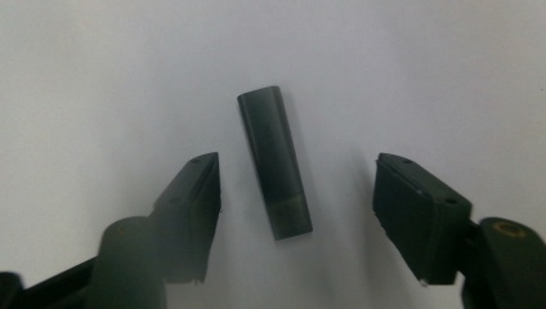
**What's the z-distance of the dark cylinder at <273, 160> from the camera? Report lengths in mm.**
Estimated at 115 millimeters.

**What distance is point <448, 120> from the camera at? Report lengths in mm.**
117 millimeters, roughly.

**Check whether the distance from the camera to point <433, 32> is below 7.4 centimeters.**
No

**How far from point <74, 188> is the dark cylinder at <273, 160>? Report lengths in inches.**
I'd say 3.7 inches.

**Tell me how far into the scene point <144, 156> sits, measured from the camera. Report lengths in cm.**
12.7 centimeters or so.

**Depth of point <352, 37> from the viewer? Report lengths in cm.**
12.5 centimeters, roughly.

